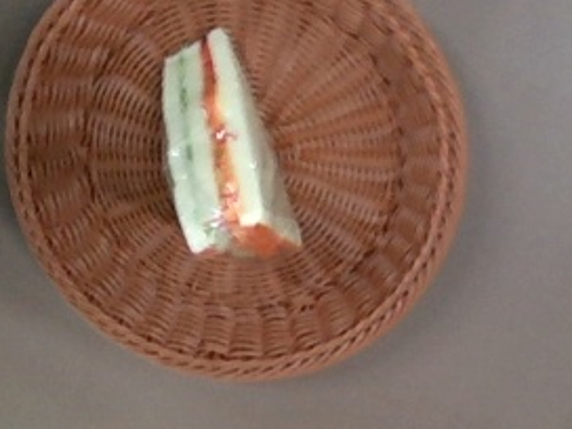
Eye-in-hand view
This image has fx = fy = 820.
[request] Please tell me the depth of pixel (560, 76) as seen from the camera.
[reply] about 53.8 cm
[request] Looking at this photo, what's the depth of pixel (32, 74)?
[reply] about 51.7 cm
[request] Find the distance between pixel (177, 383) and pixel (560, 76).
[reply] about 35.4 cm
